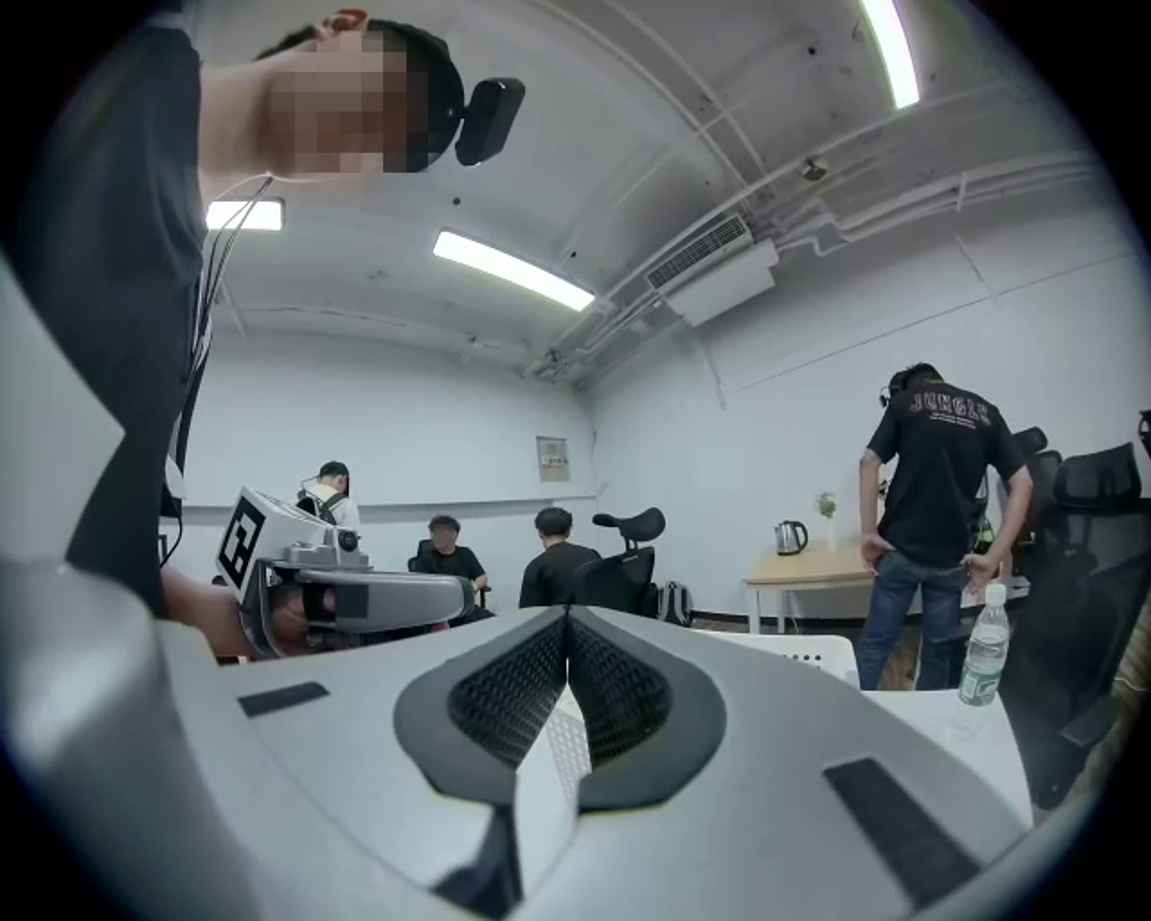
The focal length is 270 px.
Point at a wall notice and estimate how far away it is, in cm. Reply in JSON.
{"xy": [549, 459], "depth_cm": 337.4}
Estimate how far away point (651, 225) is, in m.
1.81
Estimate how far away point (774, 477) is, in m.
2.06
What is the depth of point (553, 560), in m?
1.41
